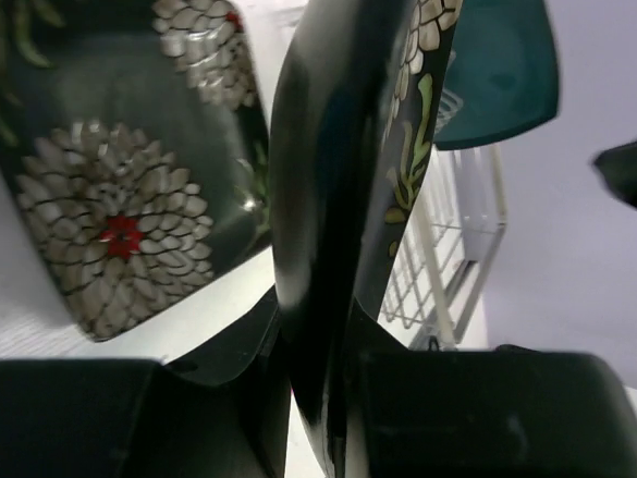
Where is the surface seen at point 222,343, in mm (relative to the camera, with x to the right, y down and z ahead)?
(-20, 21, 88)

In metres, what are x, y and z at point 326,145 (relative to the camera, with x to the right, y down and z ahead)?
(0.001, -0.017, 0.078)

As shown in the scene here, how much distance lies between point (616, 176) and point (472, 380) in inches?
15.77

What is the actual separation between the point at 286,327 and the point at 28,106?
0.668 ft

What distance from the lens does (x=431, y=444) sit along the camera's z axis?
3.0cm

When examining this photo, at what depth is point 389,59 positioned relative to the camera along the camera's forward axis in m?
0.073

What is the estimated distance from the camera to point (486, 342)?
979 mm

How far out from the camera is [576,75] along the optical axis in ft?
2.225

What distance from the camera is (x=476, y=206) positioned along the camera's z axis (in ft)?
2.708

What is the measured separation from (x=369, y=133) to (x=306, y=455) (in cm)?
44.4

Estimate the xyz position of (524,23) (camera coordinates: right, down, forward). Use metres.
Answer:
(0.245, -0.256, 0.495)

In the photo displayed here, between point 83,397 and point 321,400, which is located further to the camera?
point 321,400

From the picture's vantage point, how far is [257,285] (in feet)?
1.250

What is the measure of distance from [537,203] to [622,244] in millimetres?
160

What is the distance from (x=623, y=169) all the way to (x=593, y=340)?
0.638 m

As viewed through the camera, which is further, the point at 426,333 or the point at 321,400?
the point at 426,333

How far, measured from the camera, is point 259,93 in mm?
342

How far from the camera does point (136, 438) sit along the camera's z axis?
3.6cm

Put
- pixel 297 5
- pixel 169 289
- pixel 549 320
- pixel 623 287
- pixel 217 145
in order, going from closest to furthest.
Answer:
pixel 169 289
pixel 217 145
pixel 297 5
pixel 623 287
pixel 549 320

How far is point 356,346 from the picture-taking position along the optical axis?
0.277ft

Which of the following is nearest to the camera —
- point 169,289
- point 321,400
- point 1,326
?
point 321,400

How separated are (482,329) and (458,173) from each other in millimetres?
382

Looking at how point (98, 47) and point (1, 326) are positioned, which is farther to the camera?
point (98, 47)
